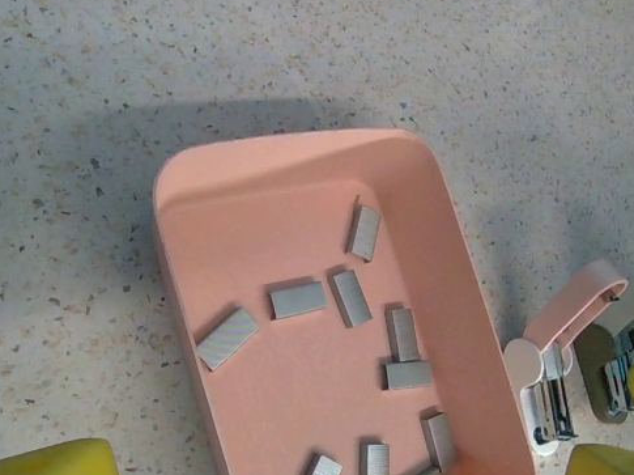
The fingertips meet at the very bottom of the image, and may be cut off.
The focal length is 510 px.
Measured only along the gripper's pointing direction, how far away from the fingertips is the pale pink stapler? Roughly 15.5 centimetres.
Left or right: which way must the jaws travel to line up with the pink tray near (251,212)? Looks like left.
Tell me the along-axis distance from the gripper's tips to the pink tray. Around 15.0 centimetres to go.
For the next grasp on the pale pink stapler, shift left or shift right? For the pale pink stapler, it's right.
